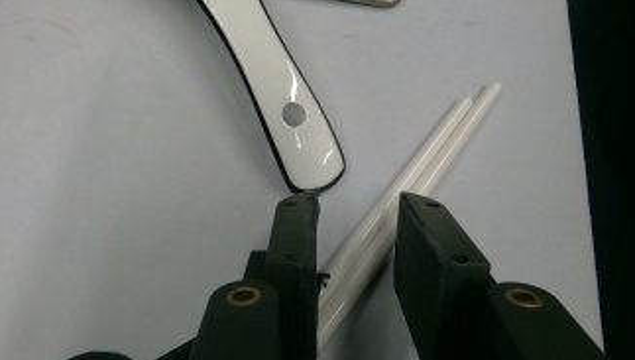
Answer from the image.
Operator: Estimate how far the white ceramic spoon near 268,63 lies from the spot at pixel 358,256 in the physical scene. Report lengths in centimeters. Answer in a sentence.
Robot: They're about 5.8 cm apart.
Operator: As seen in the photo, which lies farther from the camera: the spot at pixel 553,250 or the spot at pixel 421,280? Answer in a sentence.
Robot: The spot at pixel 553,250, it's more distant.
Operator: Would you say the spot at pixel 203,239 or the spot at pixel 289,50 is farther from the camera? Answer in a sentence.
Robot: That's the spot at pixel 289,50.
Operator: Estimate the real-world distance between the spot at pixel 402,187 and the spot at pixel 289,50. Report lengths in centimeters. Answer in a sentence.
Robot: It's about 5.7 cm.
